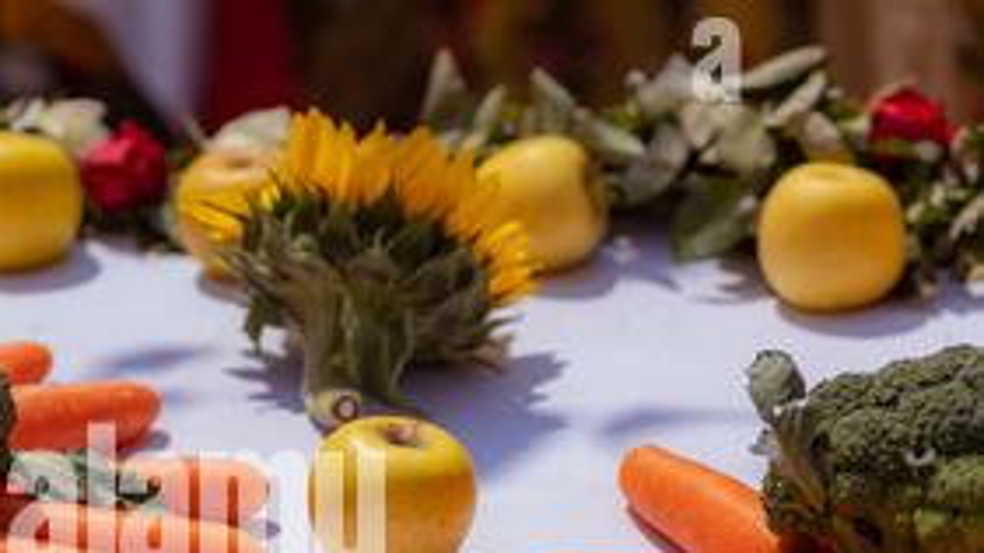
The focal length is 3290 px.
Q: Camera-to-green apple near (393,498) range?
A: Looking through the camera, the green apple near (393,498) is about 143 centimetres away.
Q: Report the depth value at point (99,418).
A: From where the picture was taken, point (99,418) is about 160 centimetres away.
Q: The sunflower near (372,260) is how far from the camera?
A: From the lens, the sunflower near (372,260) is about 163 centimetres away.
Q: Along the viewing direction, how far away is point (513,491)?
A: The distance between the camera and point (513,491) comes out to 156 centimetres.
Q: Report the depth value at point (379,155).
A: The z-distance from the camera to point (379,155) is 165 centimetres.
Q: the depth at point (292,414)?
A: Point (292,414) appears at a camera distance of 167 centimetres.
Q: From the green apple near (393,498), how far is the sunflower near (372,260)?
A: Measured in 3D, the distance from the green apple near (393,498) to the sunflower near (372,260) is 24 centimetres.
